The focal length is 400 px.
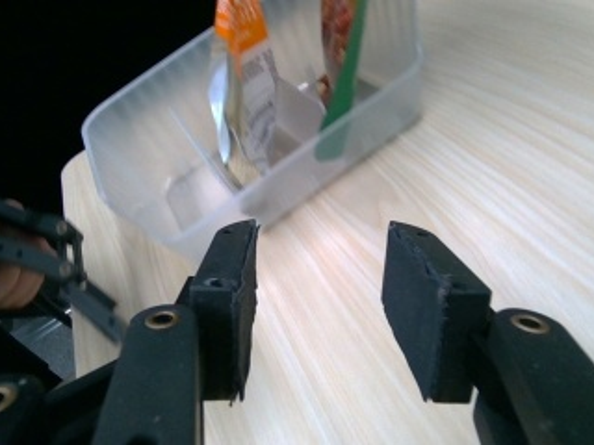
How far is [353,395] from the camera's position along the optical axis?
0.211m

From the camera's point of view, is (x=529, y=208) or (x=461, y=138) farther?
(x=461, y=138)

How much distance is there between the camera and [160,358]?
60 mm

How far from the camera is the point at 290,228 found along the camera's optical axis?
296 millimetres

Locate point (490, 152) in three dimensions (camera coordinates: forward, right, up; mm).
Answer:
(273, 129, 46)

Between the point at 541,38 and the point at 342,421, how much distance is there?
319mm

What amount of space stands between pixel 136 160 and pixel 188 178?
50mm

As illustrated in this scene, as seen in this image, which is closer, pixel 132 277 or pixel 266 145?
pixel 266 145

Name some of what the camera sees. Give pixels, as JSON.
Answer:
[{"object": "clear plastic bin", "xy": [260, 186]}]

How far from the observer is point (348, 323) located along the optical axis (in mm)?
237

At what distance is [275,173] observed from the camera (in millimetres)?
265

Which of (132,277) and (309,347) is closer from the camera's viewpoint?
(309,347)

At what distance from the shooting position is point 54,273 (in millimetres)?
199

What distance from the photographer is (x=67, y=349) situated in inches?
46.30

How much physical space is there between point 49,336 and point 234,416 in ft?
4.171

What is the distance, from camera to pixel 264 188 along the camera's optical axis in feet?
0.882

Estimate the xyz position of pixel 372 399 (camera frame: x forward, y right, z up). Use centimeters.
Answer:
(20.7, 3.8, -9.0)

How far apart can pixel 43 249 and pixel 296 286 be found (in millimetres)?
148
